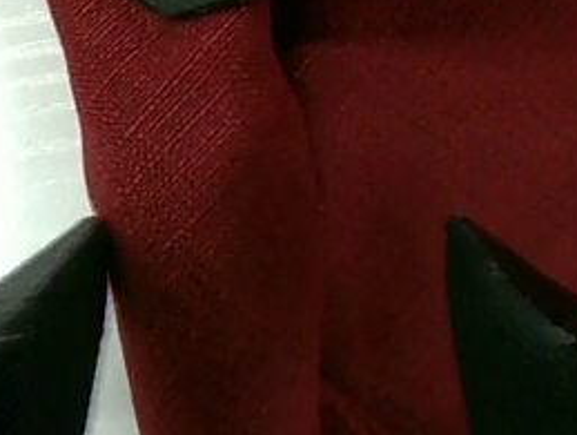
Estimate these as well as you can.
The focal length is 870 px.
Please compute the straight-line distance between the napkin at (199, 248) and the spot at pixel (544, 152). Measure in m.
0.077
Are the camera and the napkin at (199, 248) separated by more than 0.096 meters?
yes
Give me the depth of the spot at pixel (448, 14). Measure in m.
0.165
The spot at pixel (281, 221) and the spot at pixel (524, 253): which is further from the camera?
spot at pixel (524, 253)
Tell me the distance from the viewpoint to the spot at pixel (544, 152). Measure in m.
0.177
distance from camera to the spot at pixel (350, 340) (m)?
0.176
